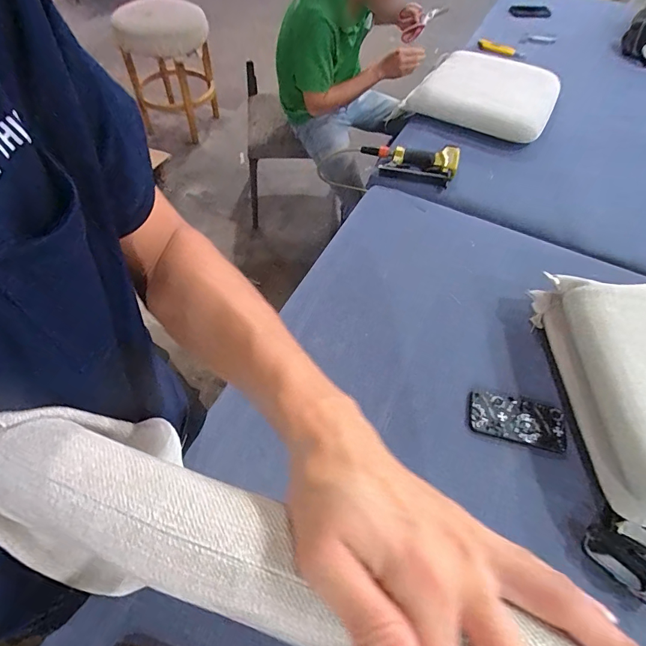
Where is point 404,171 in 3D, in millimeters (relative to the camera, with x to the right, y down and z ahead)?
(216, -399, 1061)

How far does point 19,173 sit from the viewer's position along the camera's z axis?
20.2 cm

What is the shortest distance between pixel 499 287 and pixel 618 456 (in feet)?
1.259

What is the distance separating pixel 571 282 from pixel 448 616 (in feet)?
2.429

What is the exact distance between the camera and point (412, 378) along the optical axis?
0.767 m

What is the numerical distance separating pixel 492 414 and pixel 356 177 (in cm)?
114.7

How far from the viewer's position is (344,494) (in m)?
0.185

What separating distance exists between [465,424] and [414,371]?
0.132m

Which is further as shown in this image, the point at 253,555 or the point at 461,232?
the point at 461,232

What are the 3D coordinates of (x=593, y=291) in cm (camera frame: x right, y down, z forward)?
(47.3, -5.5, 70.4)

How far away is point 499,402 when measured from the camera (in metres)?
0.711

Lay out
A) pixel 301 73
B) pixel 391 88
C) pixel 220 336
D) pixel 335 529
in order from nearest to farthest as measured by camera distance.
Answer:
pixel 335 529
pixel 220 336
pixel 301 73
pixel 391 88

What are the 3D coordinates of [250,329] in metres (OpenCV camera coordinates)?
(-0.051, 0.004, 0.280)

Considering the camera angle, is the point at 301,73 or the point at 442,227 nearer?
the point at 442,227

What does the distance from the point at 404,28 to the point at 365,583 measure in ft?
5.496

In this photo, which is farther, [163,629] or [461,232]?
[461,232]

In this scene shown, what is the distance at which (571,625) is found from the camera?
172mm

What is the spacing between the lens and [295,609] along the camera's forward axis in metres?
0.179

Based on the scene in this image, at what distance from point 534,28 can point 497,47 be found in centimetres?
24.6

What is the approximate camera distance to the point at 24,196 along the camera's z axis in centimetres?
20.4

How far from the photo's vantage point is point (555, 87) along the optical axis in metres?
1.201

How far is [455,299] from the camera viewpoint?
847 millimetres

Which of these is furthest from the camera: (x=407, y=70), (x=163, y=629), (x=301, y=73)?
(x=301, y=73)
